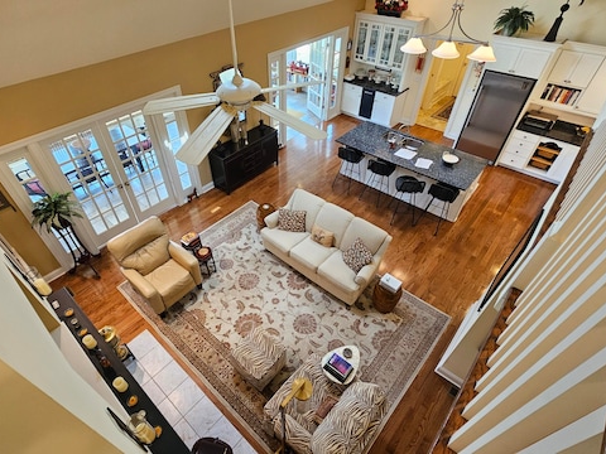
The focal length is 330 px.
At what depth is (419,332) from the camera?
430cm

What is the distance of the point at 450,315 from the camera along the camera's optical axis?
4.49 metres

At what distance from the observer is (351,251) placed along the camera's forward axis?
4448 millimetres

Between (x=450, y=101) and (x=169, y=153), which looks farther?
(x=450, y=101)

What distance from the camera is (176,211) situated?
5707 millimetres

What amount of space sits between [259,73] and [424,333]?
494 centimetres

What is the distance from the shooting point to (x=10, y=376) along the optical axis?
52 centimetres

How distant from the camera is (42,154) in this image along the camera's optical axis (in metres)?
3.75

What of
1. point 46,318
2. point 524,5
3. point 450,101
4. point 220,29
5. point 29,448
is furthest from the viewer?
point 450,101

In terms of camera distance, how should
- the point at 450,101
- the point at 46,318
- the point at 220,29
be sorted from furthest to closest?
the point at 450,101 > the point at 220,29 > the point at 46,318

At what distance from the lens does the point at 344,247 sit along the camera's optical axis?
466 cm

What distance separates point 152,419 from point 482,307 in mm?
3146

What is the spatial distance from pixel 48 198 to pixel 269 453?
3.91 m

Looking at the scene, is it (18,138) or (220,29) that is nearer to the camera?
(18,138)

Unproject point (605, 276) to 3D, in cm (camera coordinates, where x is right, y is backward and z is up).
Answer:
(95, -114, -16)

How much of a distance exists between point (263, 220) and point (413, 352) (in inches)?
108

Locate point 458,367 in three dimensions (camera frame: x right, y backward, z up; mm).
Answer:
(1644, -3688, -1506)

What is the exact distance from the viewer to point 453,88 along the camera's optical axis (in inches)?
376

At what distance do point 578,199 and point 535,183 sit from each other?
526cm

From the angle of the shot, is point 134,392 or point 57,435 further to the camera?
point 134,392

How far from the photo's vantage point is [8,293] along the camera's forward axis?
4.09ft

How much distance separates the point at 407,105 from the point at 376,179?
9.64 feet

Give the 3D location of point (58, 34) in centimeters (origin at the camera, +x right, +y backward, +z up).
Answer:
(-236, -297, 186)
